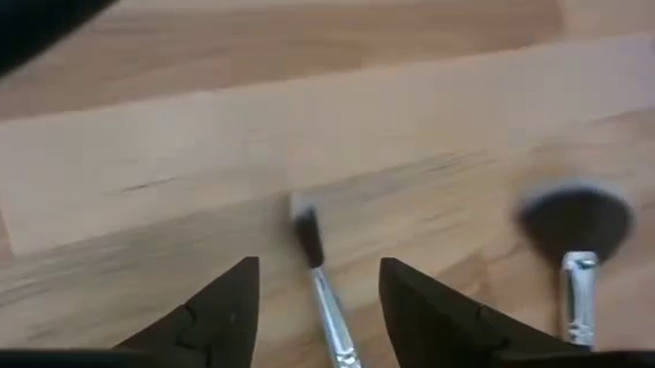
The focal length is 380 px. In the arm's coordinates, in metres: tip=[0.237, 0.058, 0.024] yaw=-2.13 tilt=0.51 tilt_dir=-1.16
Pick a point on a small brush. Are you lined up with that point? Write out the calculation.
Small brush: pixel (323, 302)
Going straight down, the gripper lands at: (284, 266)
Offset right in the image: about 0.015 m
Offset up in the image: about -0.014 m
Image right, in the arm's axes = (cos(yaw), sin(yaw)) = (cos(-2.13), sin(-2.13)) = (-0.531, -0.848)
Image up, in the arm's axes = (-sin(yaw), cos(yaw)) = (0.848, -0.531)
Move = offset right * image right + offset up * image up = 0.015 * (-0.531, -0.848) + (-0.014) * (0.848, -0.531) = (-0.020, -0.005) m
Target = tip + move = (0.237, 0.058) + (-0.020, -0.005) = (0.217, 0.053) m
Length of the move = sqrt((-0.020)^2 + (-0.005)^2) = 0.021 m
Lined up (within 0.02 m)? 0.021 >= 0.02, so no
